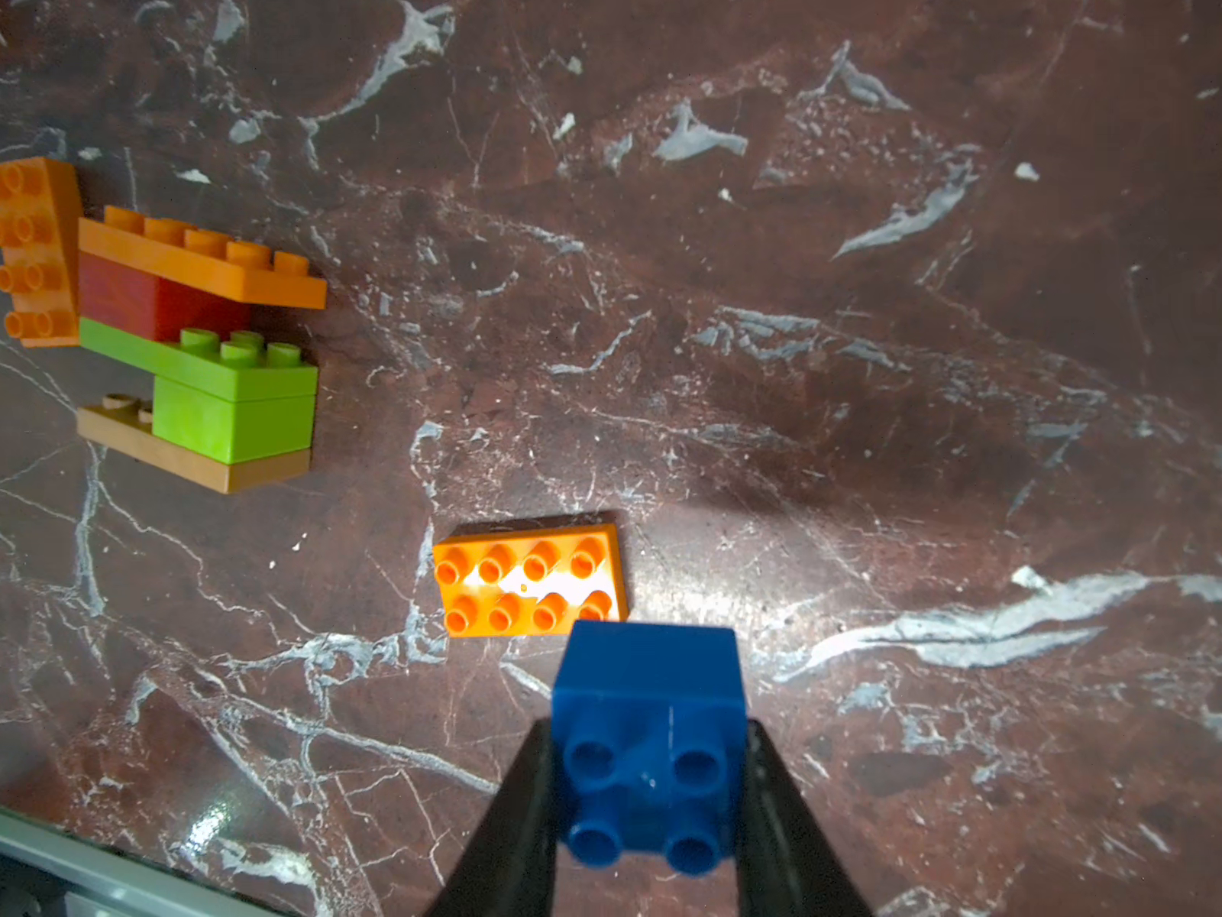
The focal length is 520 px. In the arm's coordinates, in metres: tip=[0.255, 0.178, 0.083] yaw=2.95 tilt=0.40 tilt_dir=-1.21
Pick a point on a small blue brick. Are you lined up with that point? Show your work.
Small blue brick: pixel (647, 715)
Going straight down, the gripper lands at: (646, 744)
Gap right in the picture ≈ 0.003 m
Gap up in the picture ≈ 0.012 m
Picture right, in the arm's axes = (cos(yaw), sin(yaw)) = (cos(2.95), sin(2.95)) = (-0.982, 0.190)
Picture up, in the arm's axes = (-sin(yaw), cos(yaw)) = (-0.190, -0.982)
Move = gap right × picture right + gap up × picture up = 0.003 × (-0.982, 0.190) + 0.012 × (-0.190, -0.982) = (-0.005, -0.011) m
Target = tip + move = (0.255, 0.178) + (-0.005, -0.011) = (0.250, 0.167) m
Distance to move = √((-0.005)² + (-0.011)²) = 0.012 m
Lined up (within 0.02 m)? 0.012 < 0.02, so yes
